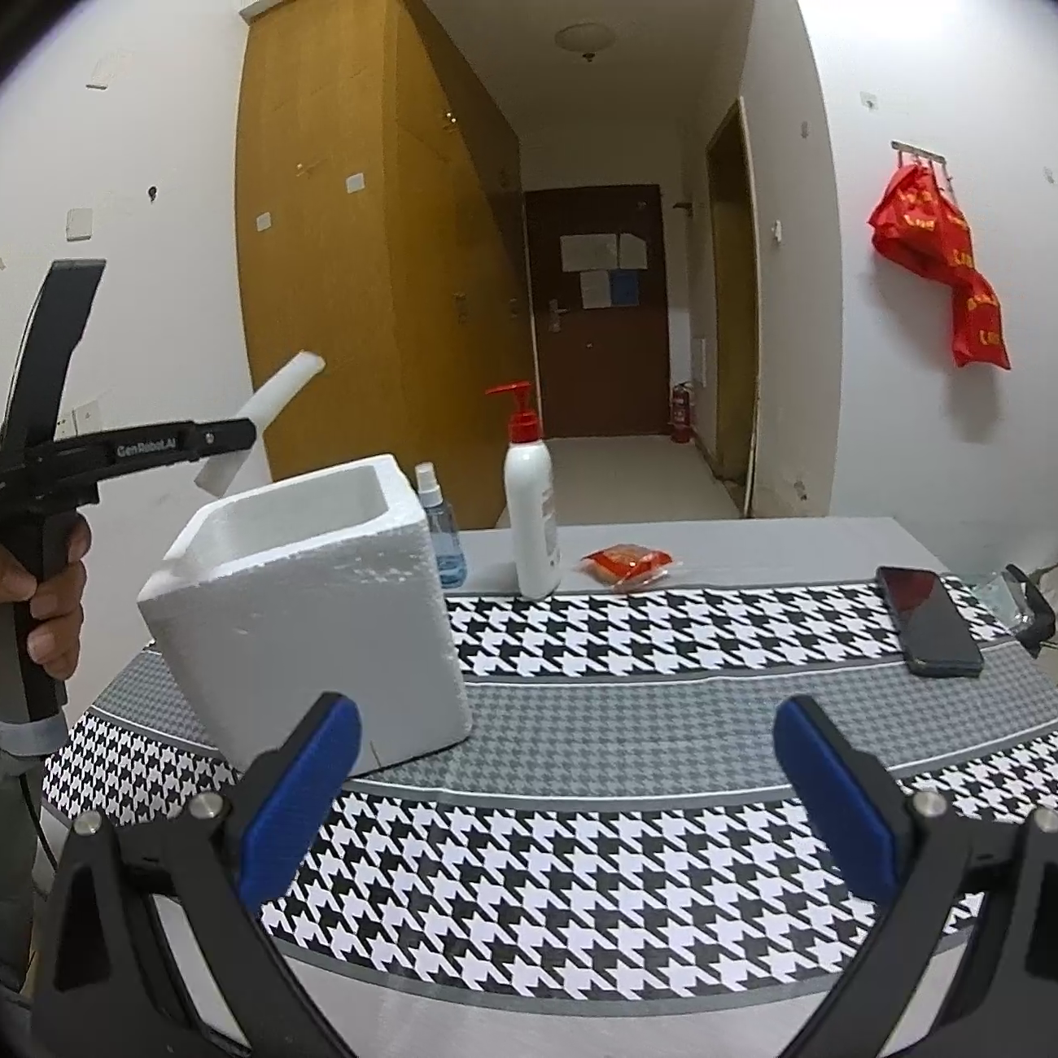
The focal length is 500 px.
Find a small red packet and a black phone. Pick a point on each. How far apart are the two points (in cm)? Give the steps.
Small red packet: at (626, 567), depth ≈ 48.1 cm
Black phone: at (937, 640), depth ≈ 33.7 cm
Difference in the image plane ≈ 26.9 cm
Depth difference = 48.1 − 33.7 = 14.4 cm
Straight-line distance = √(difference in the image plane² + depth difference²) = √(26.9² + 14.4²) = 30.5 cm
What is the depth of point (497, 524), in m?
2.57
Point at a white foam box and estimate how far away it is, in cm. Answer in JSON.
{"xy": [295, 589], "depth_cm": 23.2}
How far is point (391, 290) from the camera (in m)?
1.27
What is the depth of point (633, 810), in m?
0.26
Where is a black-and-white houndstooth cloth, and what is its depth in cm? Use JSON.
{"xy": [467, 898], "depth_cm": 21.5}
